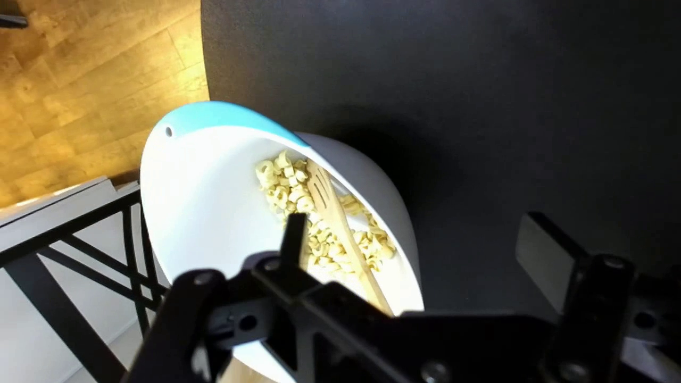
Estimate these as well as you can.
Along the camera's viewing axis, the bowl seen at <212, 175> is 17 inches out.
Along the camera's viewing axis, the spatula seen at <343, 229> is 16 inches out.
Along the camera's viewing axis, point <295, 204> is 20 inches out.
